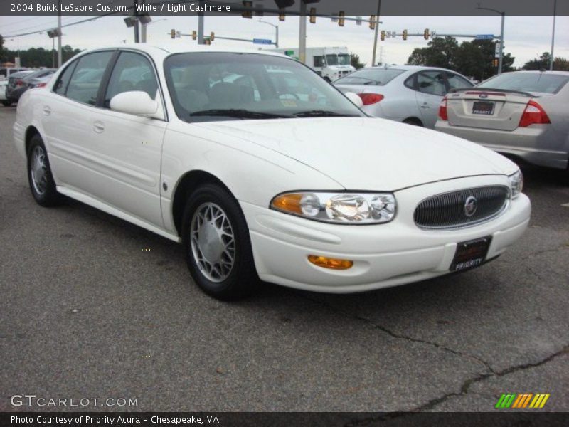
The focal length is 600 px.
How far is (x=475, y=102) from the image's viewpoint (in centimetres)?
744

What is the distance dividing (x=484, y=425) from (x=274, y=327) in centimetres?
125

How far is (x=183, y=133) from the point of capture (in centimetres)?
373

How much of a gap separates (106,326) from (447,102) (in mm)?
5898

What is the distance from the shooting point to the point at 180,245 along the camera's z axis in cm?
470

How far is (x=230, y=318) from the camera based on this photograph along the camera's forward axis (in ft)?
11.0

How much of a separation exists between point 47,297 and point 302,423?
1.96 metres

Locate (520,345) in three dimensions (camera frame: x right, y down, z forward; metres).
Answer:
(1.23, 0.69, 3.10)

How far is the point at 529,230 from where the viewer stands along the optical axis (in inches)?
215

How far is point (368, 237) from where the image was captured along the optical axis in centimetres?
292

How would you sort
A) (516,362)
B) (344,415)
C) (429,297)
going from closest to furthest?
(344,415) < (516,362) < (429,297)

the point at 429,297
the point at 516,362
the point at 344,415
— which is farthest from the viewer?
the point at 429,297

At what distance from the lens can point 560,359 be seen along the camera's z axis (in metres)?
2.96

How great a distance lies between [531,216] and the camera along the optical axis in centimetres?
599

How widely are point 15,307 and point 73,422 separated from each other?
130 cm

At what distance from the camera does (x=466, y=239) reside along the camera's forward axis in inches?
125

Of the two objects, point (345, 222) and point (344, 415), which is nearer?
point (344, 415)

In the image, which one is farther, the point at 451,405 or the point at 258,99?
the point at 258,99

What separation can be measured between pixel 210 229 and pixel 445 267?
136 cm

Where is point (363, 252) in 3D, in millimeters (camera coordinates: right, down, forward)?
(388, 193, 2920)

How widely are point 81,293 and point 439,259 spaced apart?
2.15 m

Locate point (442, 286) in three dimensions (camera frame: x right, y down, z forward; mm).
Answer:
(1043, 480, 3930)

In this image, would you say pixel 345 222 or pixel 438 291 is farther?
pixel 438 291
